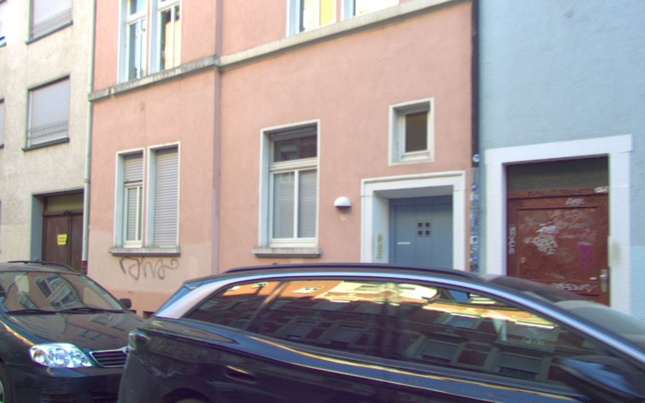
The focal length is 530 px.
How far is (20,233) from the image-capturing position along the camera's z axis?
13.1 m

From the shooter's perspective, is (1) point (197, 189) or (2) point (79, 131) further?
(2) point (79, 131)

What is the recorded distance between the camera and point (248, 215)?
8783mm

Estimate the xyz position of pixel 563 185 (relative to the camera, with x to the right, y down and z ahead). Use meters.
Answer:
(2.81, -0.17, 6.27)

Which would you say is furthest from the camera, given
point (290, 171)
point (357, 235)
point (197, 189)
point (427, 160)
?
point (197, 189)

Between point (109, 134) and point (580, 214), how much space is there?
897cm

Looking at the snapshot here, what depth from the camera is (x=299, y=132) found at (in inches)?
336

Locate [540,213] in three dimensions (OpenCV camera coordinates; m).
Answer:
(2.62, 0.15, 6.43)

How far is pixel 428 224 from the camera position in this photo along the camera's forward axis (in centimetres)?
746

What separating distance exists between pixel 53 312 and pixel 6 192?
9034mm

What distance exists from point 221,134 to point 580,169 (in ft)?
18.8

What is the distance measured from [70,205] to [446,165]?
955 centimetres

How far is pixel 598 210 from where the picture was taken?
6108 mm

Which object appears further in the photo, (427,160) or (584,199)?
(427,160)

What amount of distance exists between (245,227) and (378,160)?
263cm

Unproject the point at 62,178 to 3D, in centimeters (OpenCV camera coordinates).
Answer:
(-611, -53, 1219)

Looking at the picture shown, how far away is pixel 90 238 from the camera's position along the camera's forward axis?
11009mm

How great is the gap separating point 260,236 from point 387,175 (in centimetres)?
244

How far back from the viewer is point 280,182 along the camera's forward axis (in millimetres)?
8848

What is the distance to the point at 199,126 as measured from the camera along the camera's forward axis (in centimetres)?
941

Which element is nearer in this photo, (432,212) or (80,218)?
(432,212)

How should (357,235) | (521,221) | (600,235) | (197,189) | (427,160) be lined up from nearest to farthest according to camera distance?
(600,235) → (521,221) → (427,160) → (357,235) → (197,189)

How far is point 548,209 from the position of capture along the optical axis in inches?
251
